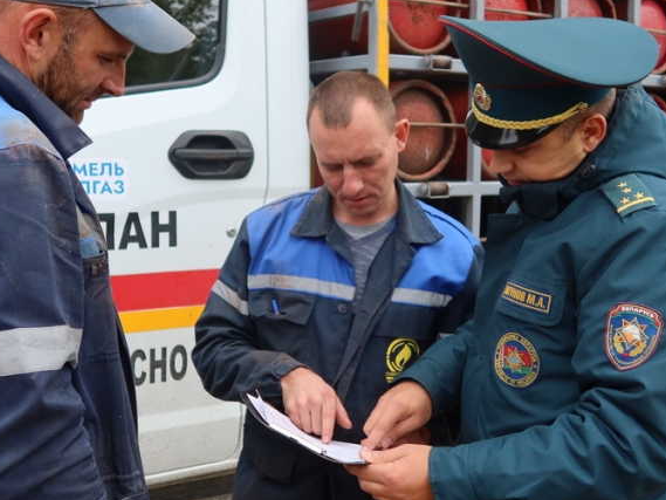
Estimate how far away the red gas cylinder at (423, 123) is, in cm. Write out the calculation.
Edge pixels: (420, 79), (429, 179)
Actual size ≈ 32.6 cm
Size in the image = sqrt((429 - 420)^2 + (179 - 79)^2) = 100 px
Focal length ≈ 940 px
Distance = focal length * actual size / size in the image = 940 * 32.6 / 100 = 306.4 cm
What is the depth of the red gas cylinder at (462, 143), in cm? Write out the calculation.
Edge pixels: (455, 87), (484, 180)
Actual size ≈ 33.0 cm
Size in the image = sqrt((484 - 455)^2 + (180 - 87)^2) = 97 px
Distance = focal length * actual size / size in the image = 940 * 33.0 / 97 = 319.8 cm
